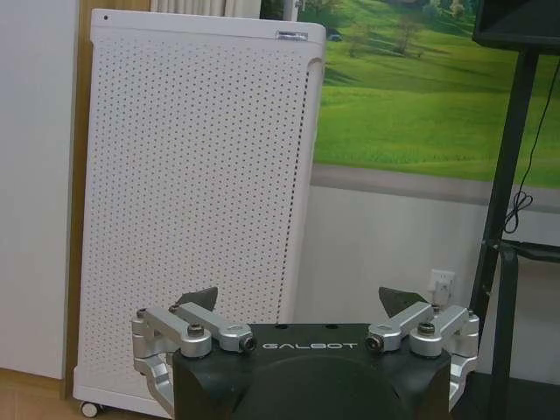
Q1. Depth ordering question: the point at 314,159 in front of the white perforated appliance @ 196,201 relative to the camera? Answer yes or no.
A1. No

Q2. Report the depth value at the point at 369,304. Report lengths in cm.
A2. 132.3 centimetres

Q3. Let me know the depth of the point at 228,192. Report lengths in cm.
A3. 81.0 centimetres

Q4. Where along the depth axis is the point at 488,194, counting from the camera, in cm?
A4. 121.5 centimetres

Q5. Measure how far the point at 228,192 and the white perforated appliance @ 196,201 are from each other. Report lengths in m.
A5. 0.083 metres

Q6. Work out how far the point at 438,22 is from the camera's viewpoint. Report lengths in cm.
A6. 117.2 centimetres

